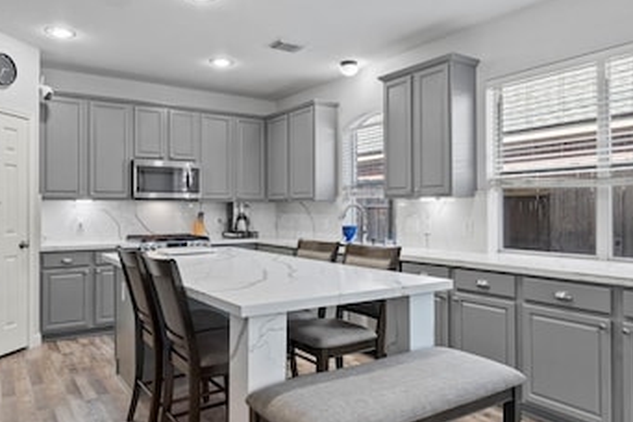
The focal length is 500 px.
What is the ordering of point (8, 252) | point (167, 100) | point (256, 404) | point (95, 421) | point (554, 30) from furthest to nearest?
point (167, 100) > point (8, 252) > point (554, 30) > point (95, 421) > point (256, 404)

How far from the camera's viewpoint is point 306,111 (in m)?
5.38

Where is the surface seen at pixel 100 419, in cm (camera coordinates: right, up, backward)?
(-126, -121, -287)

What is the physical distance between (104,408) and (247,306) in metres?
1.92

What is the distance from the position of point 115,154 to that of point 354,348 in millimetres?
3702

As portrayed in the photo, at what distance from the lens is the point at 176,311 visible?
208 cm

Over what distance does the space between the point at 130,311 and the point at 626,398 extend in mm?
2899

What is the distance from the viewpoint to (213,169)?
576 cm

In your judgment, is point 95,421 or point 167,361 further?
point 95,421

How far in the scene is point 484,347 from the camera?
10.4 feet

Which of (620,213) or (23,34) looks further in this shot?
(23,34)

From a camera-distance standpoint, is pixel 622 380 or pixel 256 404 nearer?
pixel 256 404

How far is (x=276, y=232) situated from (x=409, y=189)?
2696 mm

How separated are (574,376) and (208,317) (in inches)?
78.9

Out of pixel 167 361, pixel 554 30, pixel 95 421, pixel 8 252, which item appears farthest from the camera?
pixel 8 252

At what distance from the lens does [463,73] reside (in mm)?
3833

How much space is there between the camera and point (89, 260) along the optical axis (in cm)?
473

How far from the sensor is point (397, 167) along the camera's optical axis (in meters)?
4.24

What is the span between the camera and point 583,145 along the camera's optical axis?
330cm

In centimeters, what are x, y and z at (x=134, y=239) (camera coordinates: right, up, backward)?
(-194, -31, -526)

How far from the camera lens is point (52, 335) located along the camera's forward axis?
4.55 meters

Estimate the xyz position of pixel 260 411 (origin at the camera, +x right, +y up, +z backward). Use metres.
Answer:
(-0.19, -0.66, -1.64)

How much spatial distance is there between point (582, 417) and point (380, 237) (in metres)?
2.50
